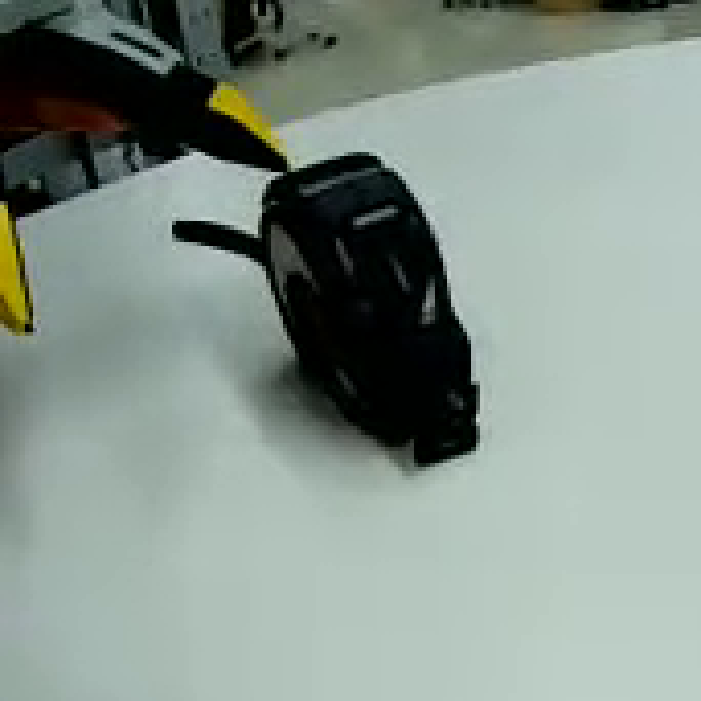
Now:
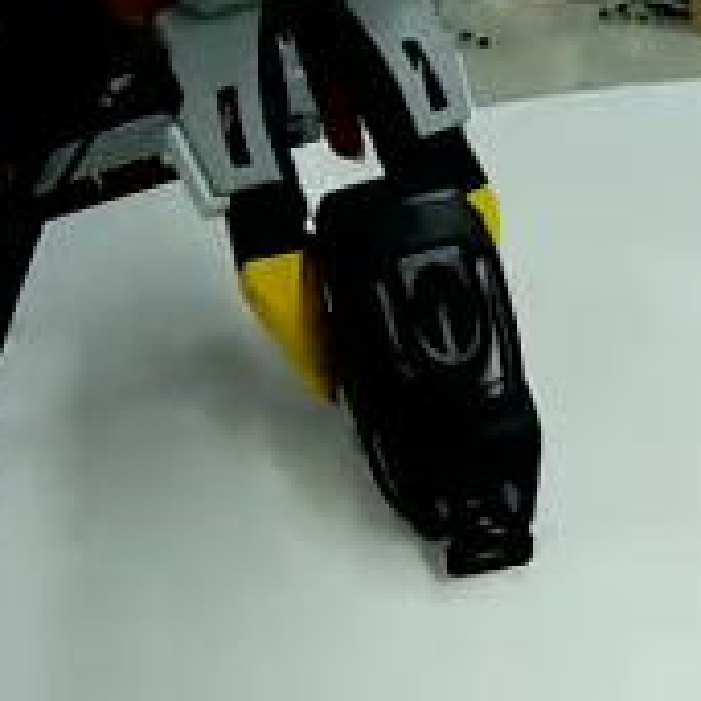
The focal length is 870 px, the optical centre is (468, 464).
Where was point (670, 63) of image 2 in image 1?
[515, 46]
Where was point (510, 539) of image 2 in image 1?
[463, 430]
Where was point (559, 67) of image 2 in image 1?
[405, 59]
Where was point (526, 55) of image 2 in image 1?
[372, 50]
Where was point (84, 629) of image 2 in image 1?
[102, 570]
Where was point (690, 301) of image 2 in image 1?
[573, 254]
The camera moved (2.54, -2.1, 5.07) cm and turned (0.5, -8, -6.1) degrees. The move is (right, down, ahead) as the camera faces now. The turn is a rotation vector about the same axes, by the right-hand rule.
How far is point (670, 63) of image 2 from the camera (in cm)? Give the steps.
Same point in image 1: (515, 46)
Lens distortion: too large to triangulate
Depth: about 342.2 cm
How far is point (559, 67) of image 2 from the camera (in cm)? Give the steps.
Same point in image 1: (405, 59)
Lens distortion: too large to triangulate
Depth: about 350.9 cm
